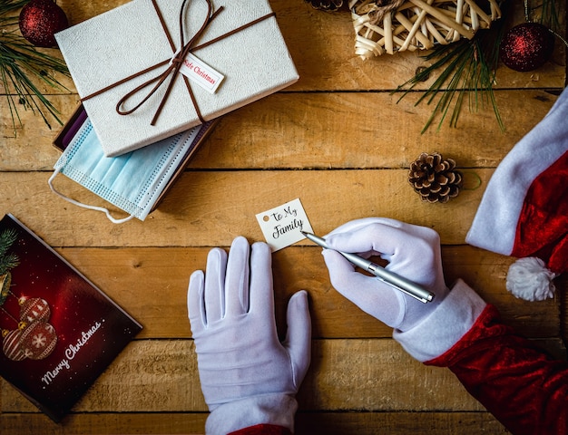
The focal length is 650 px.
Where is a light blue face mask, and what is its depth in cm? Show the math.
Pixel: (122, 171)
Edges: (50, 177), (177, 168)
Size in the image = √((177 - 50)² + (177 - 168)²) = 127 px
Real size ≈ 12.2 cm
Depth = focal length · real size / size in the image = 650 · 12.2 / 127 = 62.4 cm
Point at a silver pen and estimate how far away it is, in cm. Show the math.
Pixel: (380, 273)
Edges: (301, 232), (431, 299)
Size in the image = √((431 - 301)² + (299 - 232)²) = 146 px
Real size ≈ 13.8 cm
Depth = focal length · real size / size in the image = 650 · 13.8 / 146 = 61.4 cm
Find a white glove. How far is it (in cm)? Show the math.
Pixel: (246, 330)
Edges: (233, 241), (264, 422)
Size in the image = √((264 - 233)² + (422 - 241)²) = 184 px
Real size ≈ 18.6 cm
Depth = focal length · real size / size in the image = 650 · 18.6 / 184 = 65.7 cm
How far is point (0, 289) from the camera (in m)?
0.651
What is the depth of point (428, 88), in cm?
65.3
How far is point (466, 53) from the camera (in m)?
0.638
